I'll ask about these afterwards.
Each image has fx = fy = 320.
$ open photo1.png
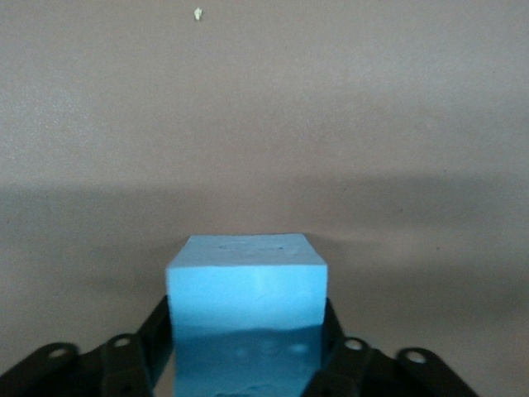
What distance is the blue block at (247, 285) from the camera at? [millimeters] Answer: 124 mm
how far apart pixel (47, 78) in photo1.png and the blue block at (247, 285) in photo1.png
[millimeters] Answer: 137 mm
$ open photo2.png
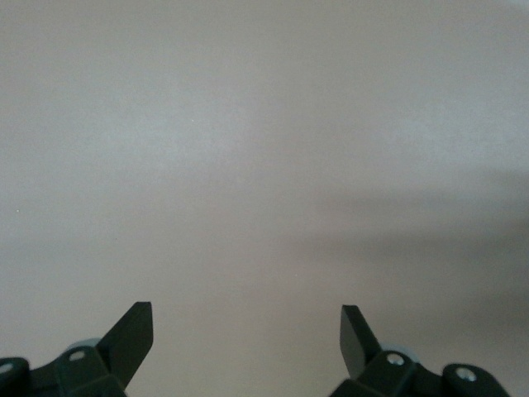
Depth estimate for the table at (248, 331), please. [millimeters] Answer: 619 mm
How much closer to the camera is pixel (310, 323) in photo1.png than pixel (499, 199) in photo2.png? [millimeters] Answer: 451 mm
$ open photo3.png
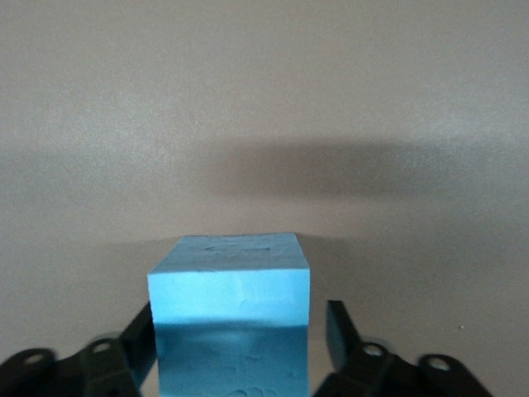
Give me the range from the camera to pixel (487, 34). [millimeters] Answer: 156 mm
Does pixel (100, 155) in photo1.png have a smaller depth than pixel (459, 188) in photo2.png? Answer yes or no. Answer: yes
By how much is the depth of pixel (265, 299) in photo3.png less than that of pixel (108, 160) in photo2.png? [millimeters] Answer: 477 mm
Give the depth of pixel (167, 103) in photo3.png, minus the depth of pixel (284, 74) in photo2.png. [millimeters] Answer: -411 mm
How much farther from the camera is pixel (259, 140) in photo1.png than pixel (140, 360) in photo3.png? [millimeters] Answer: 46 mm
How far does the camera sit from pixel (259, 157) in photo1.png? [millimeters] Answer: 171 mm
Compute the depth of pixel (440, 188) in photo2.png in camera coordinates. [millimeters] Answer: 581 mm
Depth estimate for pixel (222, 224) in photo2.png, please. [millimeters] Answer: 598 mm
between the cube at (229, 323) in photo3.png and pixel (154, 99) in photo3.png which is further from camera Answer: pixel (154, 99) in photo3.png
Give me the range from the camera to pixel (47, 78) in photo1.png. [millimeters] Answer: 152 mm
